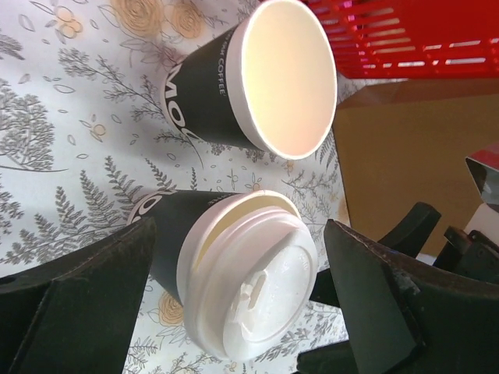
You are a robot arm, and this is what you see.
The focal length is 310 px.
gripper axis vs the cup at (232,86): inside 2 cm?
no
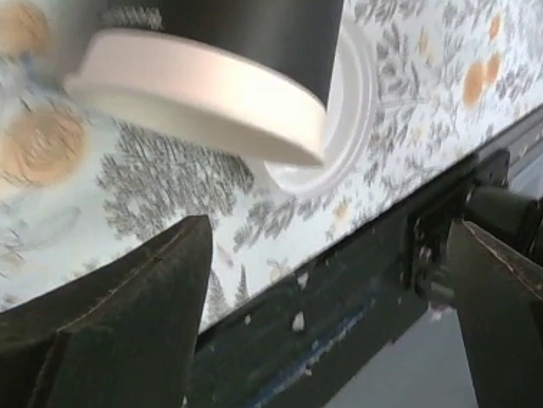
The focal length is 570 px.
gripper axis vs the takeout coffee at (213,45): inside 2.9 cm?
no
